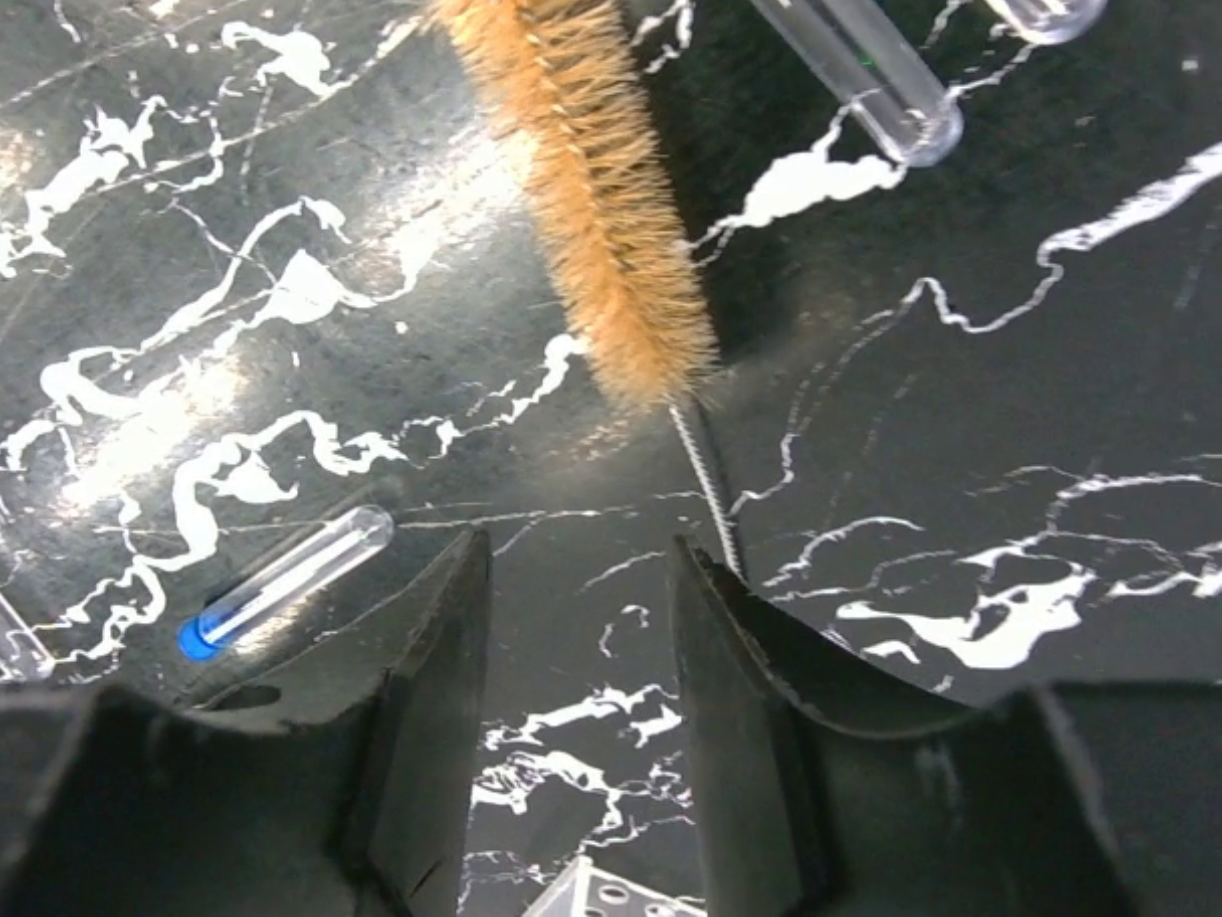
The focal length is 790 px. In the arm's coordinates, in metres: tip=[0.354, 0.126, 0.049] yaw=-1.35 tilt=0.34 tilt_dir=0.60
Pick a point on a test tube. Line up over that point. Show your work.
Test tube: at (358, 533)
Where the gripper would land: (602, 431)
Gap right in the image ≈ -0.063 m
Gap up in the image ≈ -0.031 m
Image right, in the arm's axes = (cos(yaw), sin(yaw)) = (cos(-1.35), sin(-1.35)) = (0.219, -0.976)
Image up, in the arm's axes = (-sin(yaw), cos(yaw)) = (0.976, 0.219)
Move = gap right × image right + gap up × image up = -0.063 × (0.219, -0.976) + (-0.031) × (0.976, 0.219) = (-0.044, 0.055) m
Target = tip + move = (0.354, 0.126) + (-0.044, 0.055) = (0.310, 0.181) m
Length of the move = √((-0.044)² + 0.055²) = 0.070 m
Lined up to begin with (within 0.02 m)? 0.070 ≥ 0.02, so no
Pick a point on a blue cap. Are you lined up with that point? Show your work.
Blue cap: at (191, 644)
Where the gripper would land: (602, 431)
Gap right in the image ≈ -0.123 m
Gap up in the image ≈ -0.078 m
Image right, in the arm's axes = (cos(yaw), sin(yaw)) = (cos(-1.35), sin(-1.35)) = (0.219, -0.976)
Image up, in the arm's axes = (-sin(yaw), cos(yaw)) = (0.976, 0.219)
Move = gap right × image right + gap up × image up = -0.123 × (0.219, -0.976) + (-0.078) × (0.976, 0.219) = (-0.103, 0.103) m
Target = tip + move = (0.354, 0.126) + (-0.103, 0.103) = (0.251, 0.229) m
Length of the move = √((-0.103)² + 0.103²) = 0.146 m
Lined up (within 0.02 m)? 0.146 ≥ 0.02, so no
